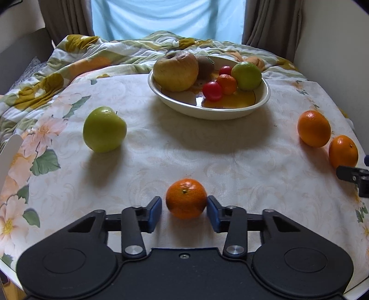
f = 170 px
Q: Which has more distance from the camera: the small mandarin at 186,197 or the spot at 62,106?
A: spot at 62,106
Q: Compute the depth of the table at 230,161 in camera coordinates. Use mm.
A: 192
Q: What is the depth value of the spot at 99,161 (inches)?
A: 7.5
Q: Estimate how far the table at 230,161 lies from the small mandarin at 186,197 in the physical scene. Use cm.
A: 8.2
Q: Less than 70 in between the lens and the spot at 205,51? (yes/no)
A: Yes
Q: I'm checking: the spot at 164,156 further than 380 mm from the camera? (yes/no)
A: No
